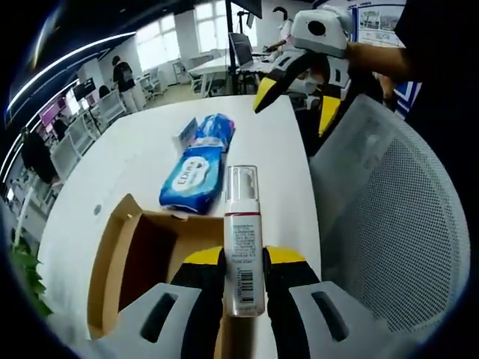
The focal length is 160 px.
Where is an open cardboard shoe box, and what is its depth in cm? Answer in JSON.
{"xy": [138, 261], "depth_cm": 17.8}
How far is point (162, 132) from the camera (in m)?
0.545
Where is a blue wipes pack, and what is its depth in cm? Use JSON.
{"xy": [192, 167], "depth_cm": 34.8}
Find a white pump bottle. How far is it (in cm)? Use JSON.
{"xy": [243, 237], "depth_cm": 10.2}
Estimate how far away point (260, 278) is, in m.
0.089
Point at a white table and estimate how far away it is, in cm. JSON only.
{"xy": [135, 161], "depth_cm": 44.7}
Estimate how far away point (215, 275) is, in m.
0.072
